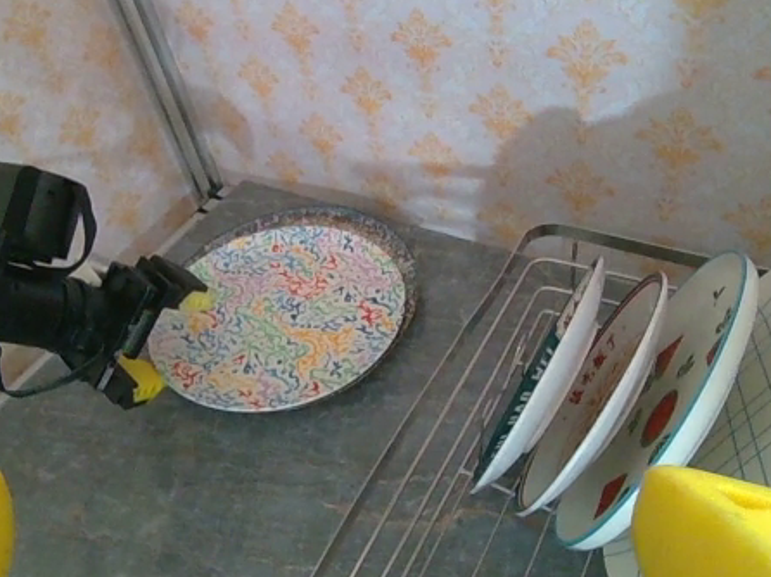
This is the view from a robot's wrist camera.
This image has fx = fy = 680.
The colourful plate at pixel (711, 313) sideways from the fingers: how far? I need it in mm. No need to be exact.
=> Right 242mm.
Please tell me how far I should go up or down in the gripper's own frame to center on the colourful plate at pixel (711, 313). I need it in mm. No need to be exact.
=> Down 147mm.
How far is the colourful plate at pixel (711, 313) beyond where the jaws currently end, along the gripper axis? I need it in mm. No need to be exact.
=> 287mm.
